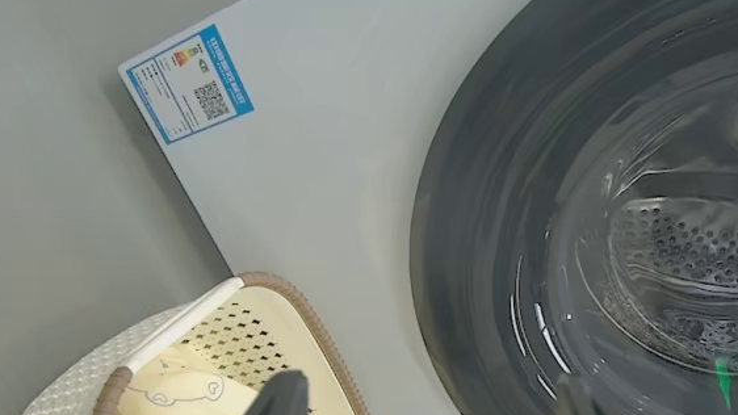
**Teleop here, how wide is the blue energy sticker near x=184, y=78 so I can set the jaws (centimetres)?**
6.5 centimetres

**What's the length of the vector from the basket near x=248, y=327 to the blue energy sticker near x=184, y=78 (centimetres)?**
19.7 centimetres

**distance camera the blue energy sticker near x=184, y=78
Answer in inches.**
19.3 inches

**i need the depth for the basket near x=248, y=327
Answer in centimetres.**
51.9 centimetres

